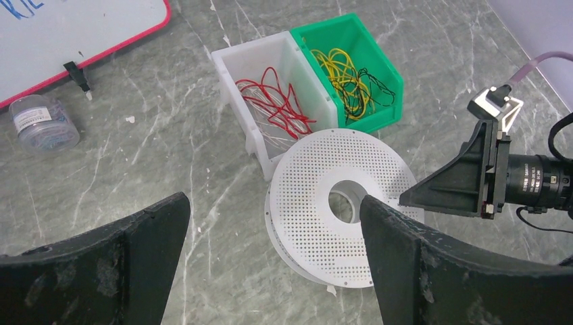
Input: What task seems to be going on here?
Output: A robot gripper seems to be handling a round perforated reel, perhaps as part of sorting or tidying items on the table.
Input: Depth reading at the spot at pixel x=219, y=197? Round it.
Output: 40 cm
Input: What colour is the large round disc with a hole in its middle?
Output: The disc is white.
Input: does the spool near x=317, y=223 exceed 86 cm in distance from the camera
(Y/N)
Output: N
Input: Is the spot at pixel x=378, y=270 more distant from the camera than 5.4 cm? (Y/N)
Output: Y
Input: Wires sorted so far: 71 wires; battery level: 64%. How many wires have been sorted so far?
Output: 71 wires
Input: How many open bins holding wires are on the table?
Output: Two bins
